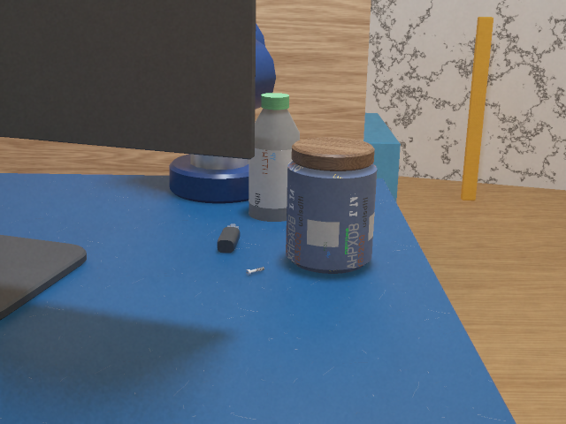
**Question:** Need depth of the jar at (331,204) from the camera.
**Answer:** 68.7 cm

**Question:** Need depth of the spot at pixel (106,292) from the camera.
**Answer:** 66.3 cm

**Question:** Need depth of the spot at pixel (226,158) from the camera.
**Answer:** 91.9 cm

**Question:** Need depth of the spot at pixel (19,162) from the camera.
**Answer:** 132.1 cm

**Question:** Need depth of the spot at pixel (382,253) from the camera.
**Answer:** 76.5 cm

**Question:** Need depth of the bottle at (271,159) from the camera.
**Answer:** 83.0 cm

